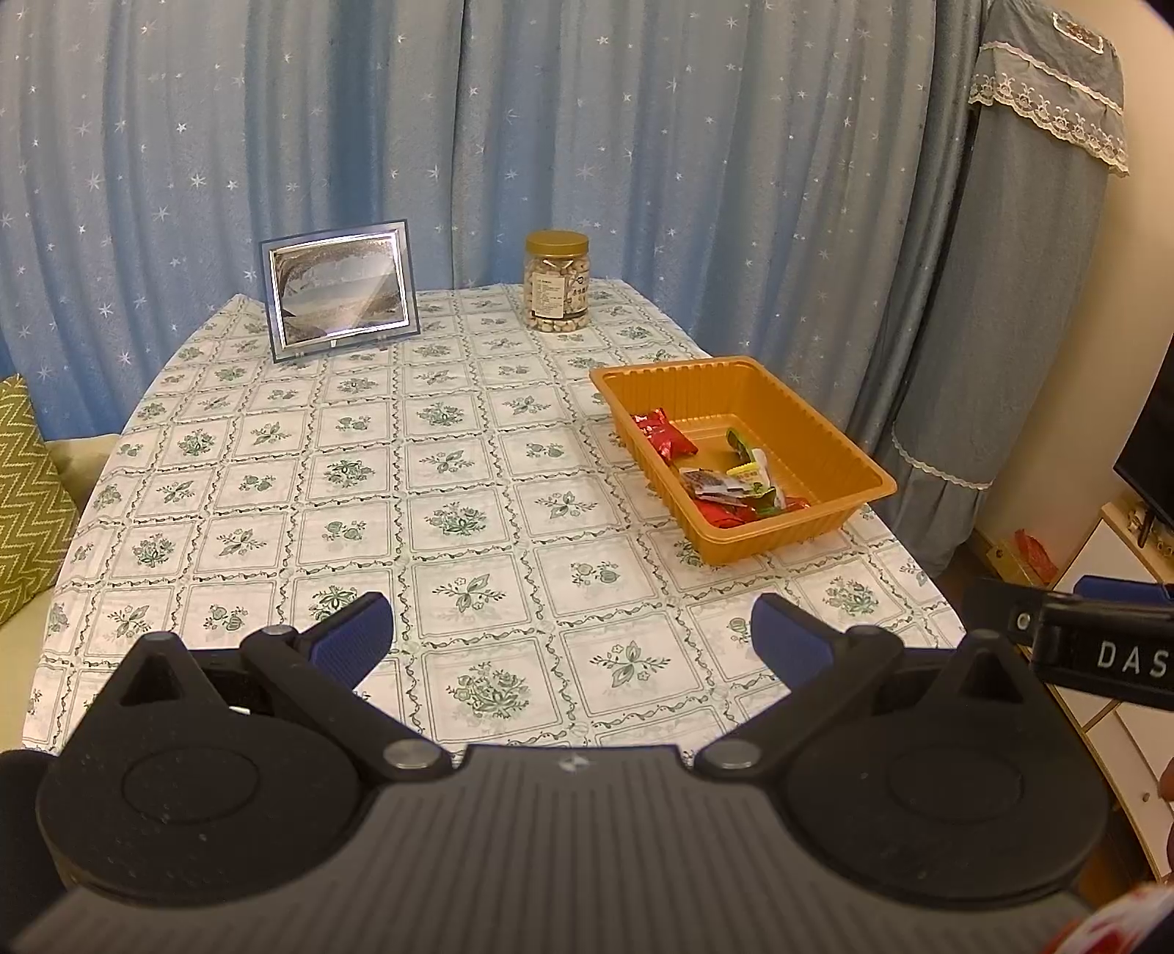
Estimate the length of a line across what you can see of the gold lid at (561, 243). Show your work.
Physical size ≈ 9.2 cm
Edges: (525, 243), (588, 243)
Size in pixels = 588 - 525 = 63 px
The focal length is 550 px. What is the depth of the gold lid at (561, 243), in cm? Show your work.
Distance from the camera = focal length × physical size / size in pixels = 550 × 9.2 / 63 = 80.3 cm
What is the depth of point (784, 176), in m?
1.01
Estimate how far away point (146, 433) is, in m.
0.54
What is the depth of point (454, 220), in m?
0.92
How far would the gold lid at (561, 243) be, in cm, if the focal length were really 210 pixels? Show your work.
Distance from the camera = focal length × physical size / size in pixels = 210 × 9.2 / 63 = 30.7 cm
